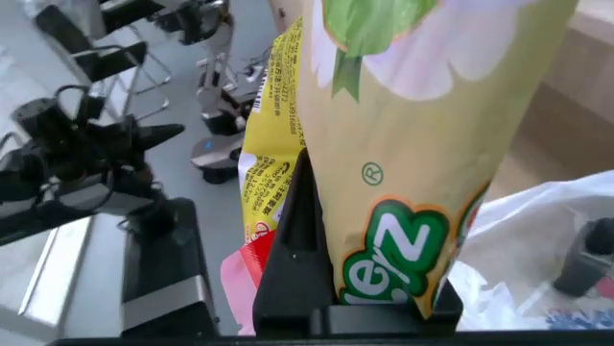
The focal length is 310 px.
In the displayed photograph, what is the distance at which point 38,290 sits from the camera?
147.8 cm

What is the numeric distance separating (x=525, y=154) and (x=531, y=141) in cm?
3.8

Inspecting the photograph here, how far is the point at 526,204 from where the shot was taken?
1.327ft

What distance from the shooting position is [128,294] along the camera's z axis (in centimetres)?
53.1

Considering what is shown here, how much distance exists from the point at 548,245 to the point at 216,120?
149.2cm

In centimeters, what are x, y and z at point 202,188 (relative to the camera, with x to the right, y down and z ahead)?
(-57.9, 9.5, 174.1)

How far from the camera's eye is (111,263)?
1.523m

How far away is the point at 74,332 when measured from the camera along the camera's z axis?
4.374ft

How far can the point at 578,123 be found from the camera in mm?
615

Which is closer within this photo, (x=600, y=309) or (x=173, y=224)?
(x=600, y=309)

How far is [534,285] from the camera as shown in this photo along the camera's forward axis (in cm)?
44.9

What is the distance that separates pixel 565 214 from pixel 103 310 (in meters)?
1.647

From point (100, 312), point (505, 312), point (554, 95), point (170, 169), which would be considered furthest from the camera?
point (170, 169)

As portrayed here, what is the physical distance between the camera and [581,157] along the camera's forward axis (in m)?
0.568

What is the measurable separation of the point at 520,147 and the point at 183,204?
688mm

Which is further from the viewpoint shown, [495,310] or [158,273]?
[158,273]

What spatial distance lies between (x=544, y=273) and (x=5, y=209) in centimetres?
80.8

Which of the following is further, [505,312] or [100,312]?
[100,312]

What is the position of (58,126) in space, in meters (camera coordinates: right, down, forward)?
(-0.350, -0.064, 0.436)

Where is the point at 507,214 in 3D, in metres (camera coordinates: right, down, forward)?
(0.260, 0.056, 0.406)

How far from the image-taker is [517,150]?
614 millimetres

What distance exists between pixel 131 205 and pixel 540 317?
0.636m

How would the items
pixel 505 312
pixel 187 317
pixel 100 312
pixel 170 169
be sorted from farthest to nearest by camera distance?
1. pixel 170 169
2. pixel 100 312
3. pixel 187 317
4. pixel 505 312
